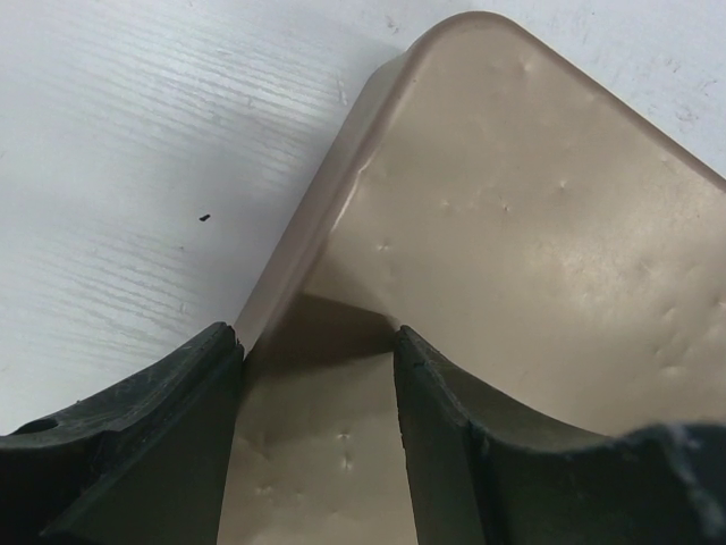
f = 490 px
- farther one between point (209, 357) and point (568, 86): Point (568, 86).
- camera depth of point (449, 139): 0.14m.
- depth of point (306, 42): 0.18m.
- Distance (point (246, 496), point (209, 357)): 0.06m.
